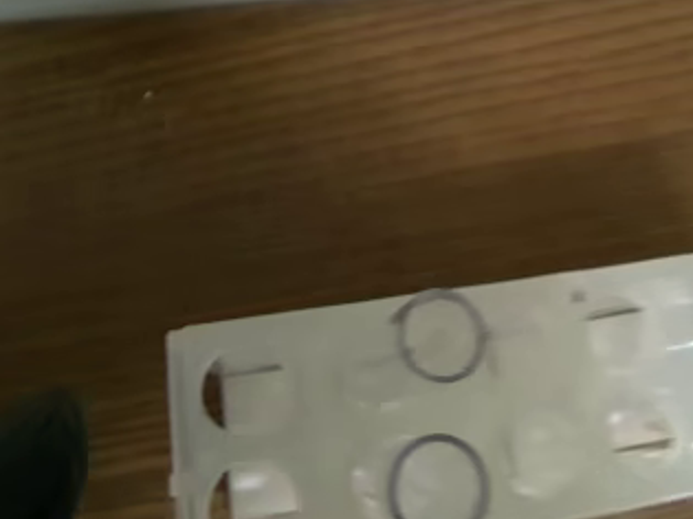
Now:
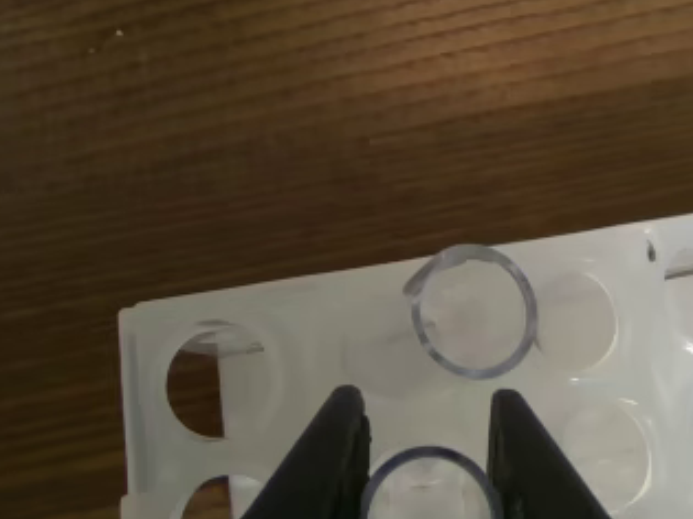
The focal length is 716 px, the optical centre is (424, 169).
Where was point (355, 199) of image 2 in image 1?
[351, 242]
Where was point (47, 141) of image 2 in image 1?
[85, 188]
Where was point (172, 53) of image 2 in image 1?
[195, 114]
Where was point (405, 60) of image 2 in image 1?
[395, 123]
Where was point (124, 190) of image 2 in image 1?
[152, 231]
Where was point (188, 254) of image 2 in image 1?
[207, 287]
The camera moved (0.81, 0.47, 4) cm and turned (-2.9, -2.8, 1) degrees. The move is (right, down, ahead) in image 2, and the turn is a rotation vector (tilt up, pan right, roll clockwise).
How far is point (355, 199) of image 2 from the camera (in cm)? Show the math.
In image 1: (351, 242)
Lens distortion: small
With the camera's turn undone = (351, 242) rotated by (2.9, 2.8, -1) degrees = (387, 206)
Parallax in x = 387 − 355 = 32 px
Pixels from centre = 387 − 424 = -37 px
Depth = (focal length × move right − pixels from centre × move ahead) / parallax = (716 × 0.81 − (-37) × 4) / 32 = (579.96 − (-148)) / 32 = 727.96 / 32 = 22.7 cm
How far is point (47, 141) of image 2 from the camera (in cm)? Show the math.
In image 1: (85, 188)
Lens distortion: small
With the camera's turn undone = (85, 188) rotated by (2.9, 2.8, -1) degrees = (127, 157)
Parallax in x = 127 − 47 = 80 px
Pixels from centre = 127 − 424 = -297 px
Depth = (focal length × move right − pixels from centre × move ahead) / parallax = (716 × 0.81 − (-297) × 4) / 80 = (579.96 − (-1188)) / 80 = 1767.96 / 80 = 22.1 cm
